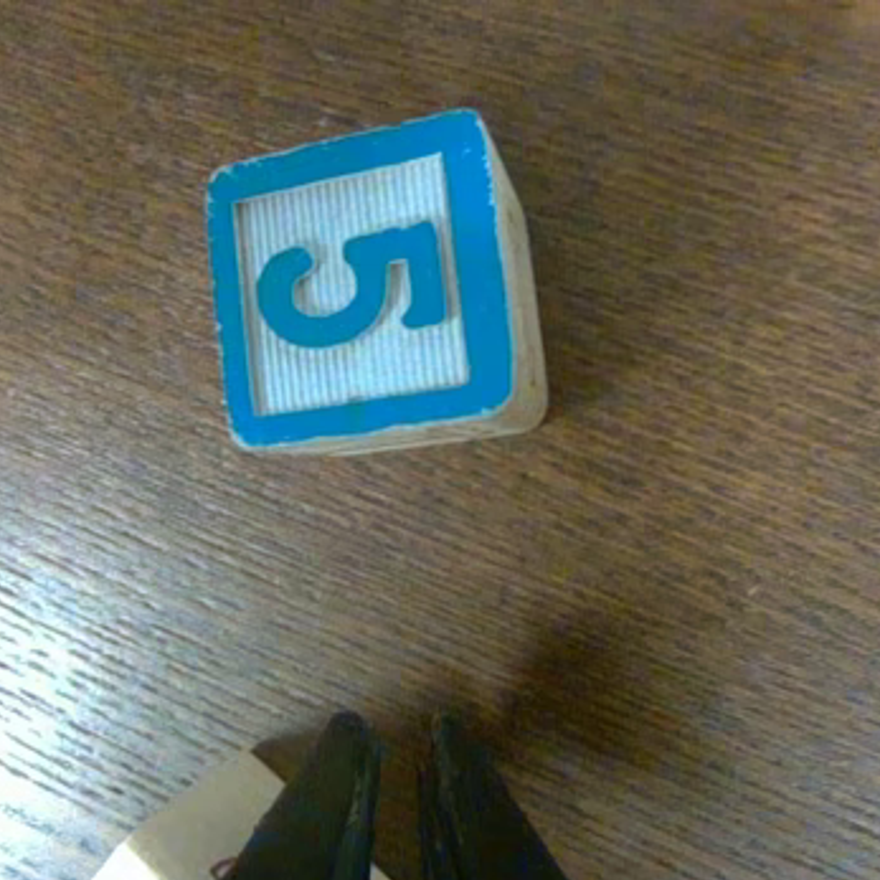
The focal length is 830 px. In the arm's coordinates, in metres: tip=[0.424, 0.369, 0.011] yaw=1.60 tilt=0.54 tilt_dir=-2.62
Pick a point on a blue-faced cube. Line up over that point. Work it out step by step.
Blue-faced cube: pixel (368, 244)
Going straight down, the gripper lands at: (427, 716)
Gap right in the image: about 0.002 m
Gap up in the image: about 0.055 m
Image right, in the arm's axes = (cos(yaw), sin(yaw)) = (cos(1.60), sin(1.60)) = (-0.029, 1.000)
Image up, in the arm's axes = (-sin(yaw), cos(yaw)) = (-1.000, -0.029)
Move = gap right * image right + gap up * image up = 0.002 * (-0.029, 1.000) + 0.055 * (-1.000, -0.029) = (-0.055, 0.000) m
New position = tip + move = (0.424, 0.369) + (-0.055, 0.000) = (0.369, 0.369) m
Distance to move = sqrt((-0.055)^2 + 0.000^2) = 0.055 m
Lined up before moving (within 0.02 m)? 0.055 >= 0.02, so no
